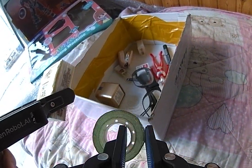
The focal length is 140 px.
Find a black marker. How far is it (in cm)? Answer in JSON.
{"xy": [166, 53], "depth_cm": 39.3}
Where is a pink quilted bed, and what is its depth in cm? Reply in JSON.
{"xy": [249, 90], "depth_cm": 25.7}
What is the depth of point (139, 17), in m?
0.382
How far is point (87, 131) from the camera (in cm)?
34.0
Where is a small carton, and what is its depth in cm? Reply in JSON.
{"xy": [111, 93], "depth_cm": 32.4}
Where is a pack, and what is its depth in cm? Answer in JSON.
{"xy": [56, 79], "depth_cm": 14.7}
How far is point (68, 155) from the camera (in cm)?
30.6
